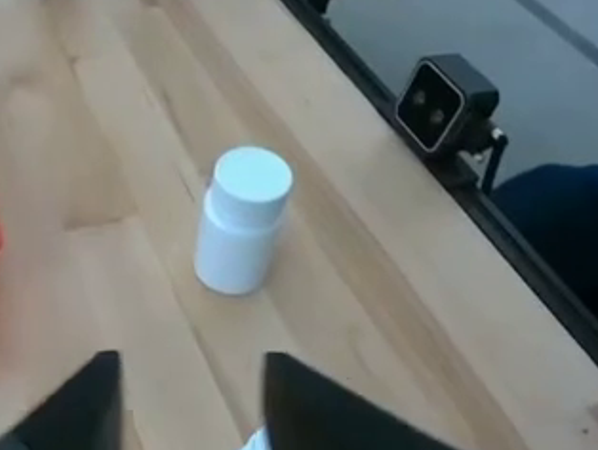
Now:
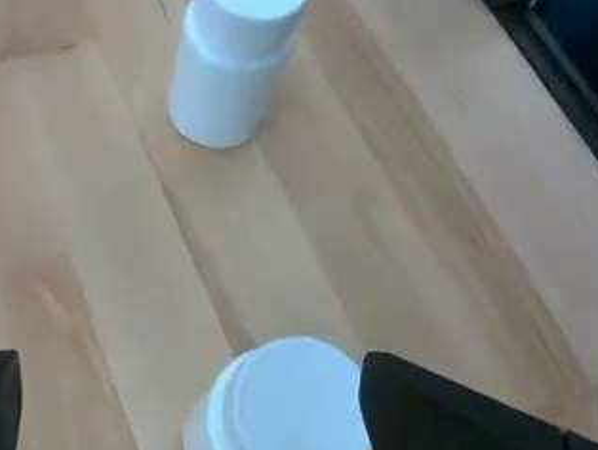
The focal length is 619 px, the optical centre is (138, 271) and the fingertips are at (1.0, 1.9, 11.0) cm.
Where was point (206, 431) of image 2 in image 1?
out of view
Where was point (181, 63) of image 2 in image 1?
[202, 232]
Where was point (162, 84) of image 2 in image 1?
[189, 247]
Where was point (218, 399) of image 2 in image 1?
out of view
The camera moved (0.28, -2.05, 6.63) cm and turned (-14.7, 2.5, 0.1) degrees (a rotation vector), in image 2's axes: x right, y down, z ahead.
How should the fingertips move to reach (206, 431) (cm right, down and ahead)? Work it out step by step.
Same point in image 1: out of view, so can't triangulate
Estimated depth ≈ 17.5 cm
Right of the camera = (x − centre x) × depth / focal length = (206 − 138) × 17.5 / 619 = 1.9 cm
Down from the camera = (y − centre y) × depth / focal length = (431 − 271) × 17.5 / 619 = 4.5 cm
From the fingertips = (right, down, depth) − fingertips = (1.9, 4.5, 17.5) − (1.0, 1.9, 11.0) = (0.9, 2.6, 6.5) cm
Between the fingers? no
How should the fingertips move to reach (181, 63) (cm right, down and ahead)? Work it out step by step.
Same point in image 1: (202, 232)
Lens distortion: small
Corrected for the turn = (202, 232) rotated by (14.7, -2.5, -0.1) degrees = (177, 67)
Disparity in x = 177 − 181 = -4 px, too small to triangulate
Estimated depth ≈ 22.5 cm
Right of the camera = (x − centre x) × depth / focal length = (181 − 138) × 22.5 / 619 = 1.6 cm
Down from the camera = (y − centre y) × depth / focal length = (63 − 271) × 22.5 / 619 = -7.6 cm
From the fingertips = (right, down, depth) − fingertips = (1.6, -7.6, 22.5) − (1.0, 1.9, 11.0) = (0.6, -9.5, 11.5) cm
Between the fingers? no
